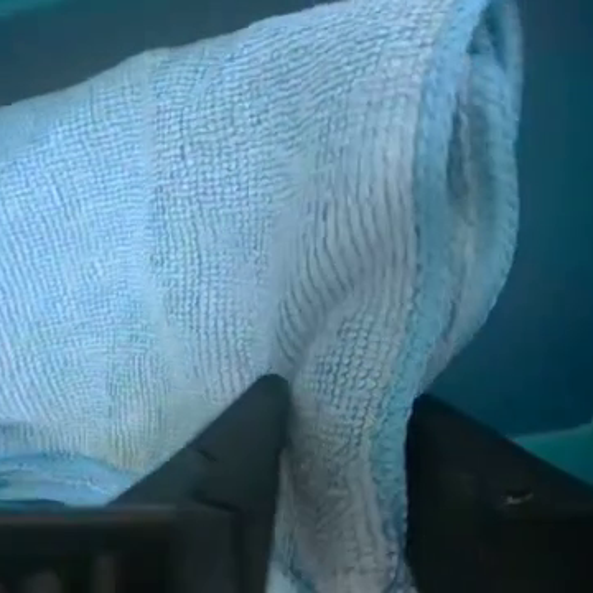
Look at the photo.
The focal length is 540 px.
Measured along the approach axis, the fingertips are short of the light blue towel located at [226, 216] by 0.022 meters.
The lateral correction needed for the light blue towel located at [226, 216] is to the left.
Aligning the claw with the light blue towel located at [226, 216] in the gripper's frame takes 0.022 meters to the left and 0.031 meters up.
